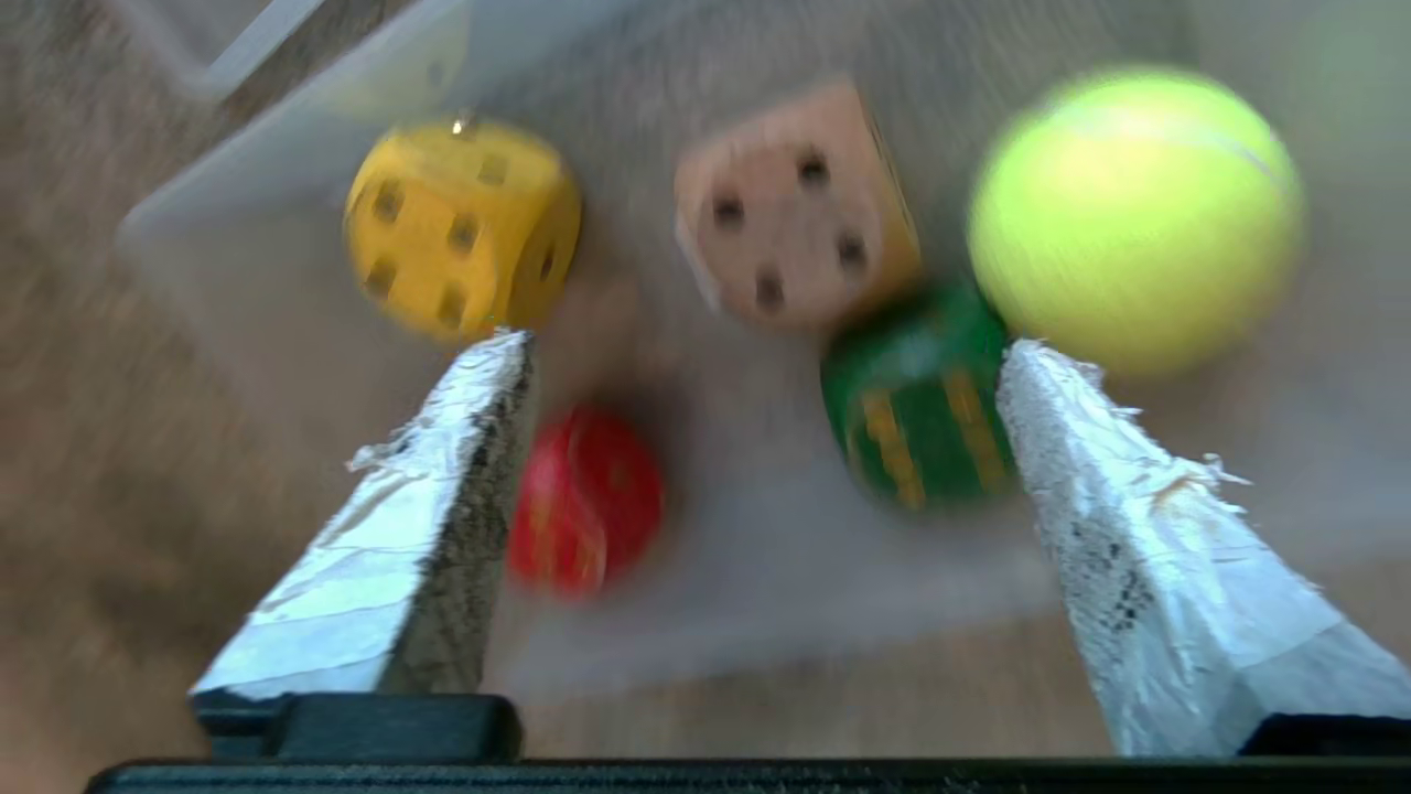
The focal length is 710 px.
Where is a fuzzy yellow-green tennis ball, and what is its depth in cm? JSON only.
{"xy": [1139, 196], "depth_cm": 15.5}
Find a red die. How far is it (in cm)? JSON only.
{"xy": [590, 492], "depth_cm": 23.8}
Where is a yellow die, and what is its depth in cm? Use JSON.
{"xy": [463, 216], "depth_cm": 19.9}
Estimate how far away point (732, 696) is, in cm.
34.1
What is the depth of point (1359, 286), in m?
0.202
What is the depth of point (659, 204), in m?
0.239
